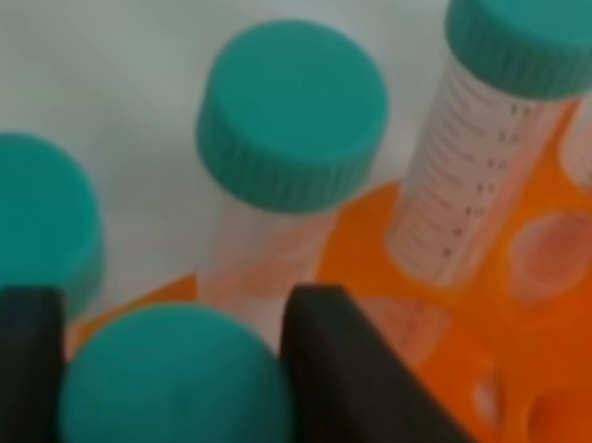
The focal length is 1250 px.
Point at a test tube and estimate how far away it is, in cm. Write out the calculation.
Position in the image: (174, 425)
Endpoints: (60, 431), (291, 431)
Span in pixels = 291 - 60 = 231 px
Actual span ≈ 1.9 cm
Depth = focal length · actual span / span in pixels = 1250 · 1.9 / 231 = 10.3 cm
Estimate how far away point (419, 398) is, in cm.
9.7
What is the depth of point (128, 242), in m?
0.259
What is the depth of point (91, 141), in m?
0.274
